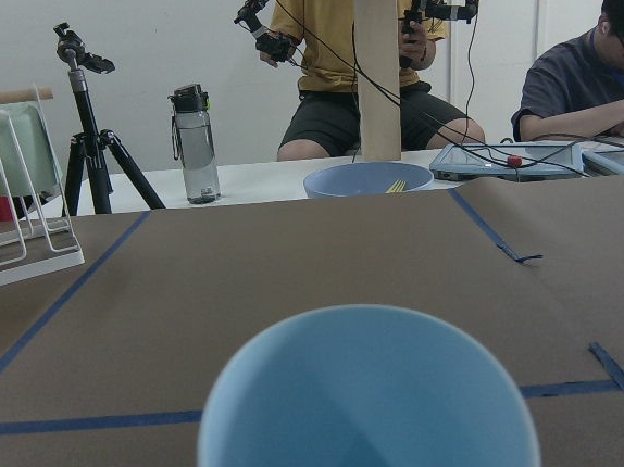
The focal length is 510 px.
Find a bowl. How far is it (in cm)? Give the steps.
Location: (362, 178)
Opposite edges: (303, 183), (430, 172)
Span in pixels = sqrt((430 - 303)**2 + (183 - 172)**2) = 127 px
Physical span ~ 19.6 cm
Distance = focal length * physical span / span in pixels = 510 * 19.6 / 127 = 78.7 cm
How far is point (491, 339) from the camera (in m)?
0.34
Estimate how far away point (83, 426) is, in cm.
29.2
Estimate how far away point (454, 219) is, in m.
0.56
